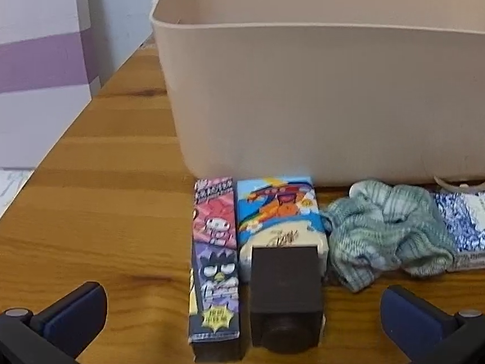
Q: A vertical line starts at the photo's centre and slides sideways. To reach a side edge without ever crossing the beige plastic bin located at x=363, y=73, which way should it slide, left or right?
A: Left
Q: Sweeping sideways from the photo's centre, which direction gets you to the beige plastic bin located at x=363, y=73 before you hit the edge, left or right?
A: Right
